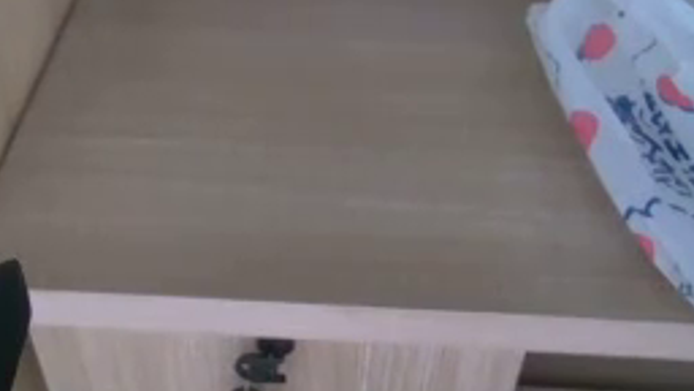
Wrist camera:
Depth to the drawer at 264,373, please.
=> 519 mm
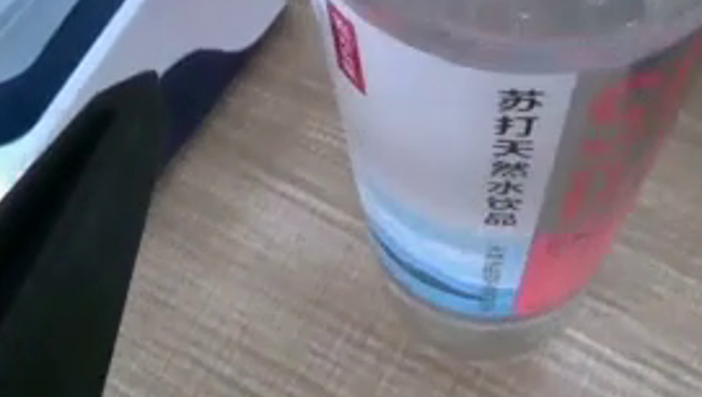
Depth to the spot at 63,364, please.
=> 90 mm
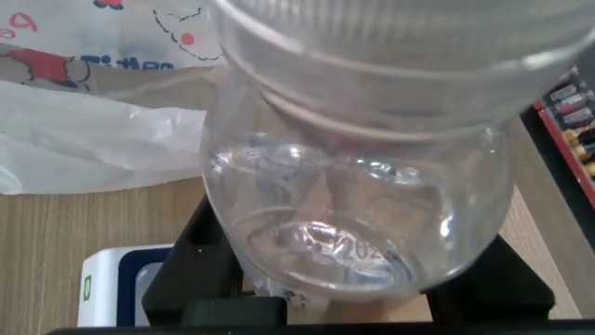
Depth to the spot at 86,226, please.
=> 263 mm
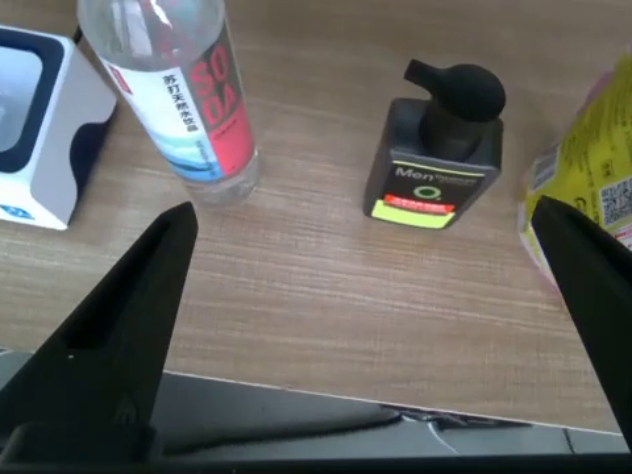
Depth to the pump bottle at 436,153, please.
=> 207 mm
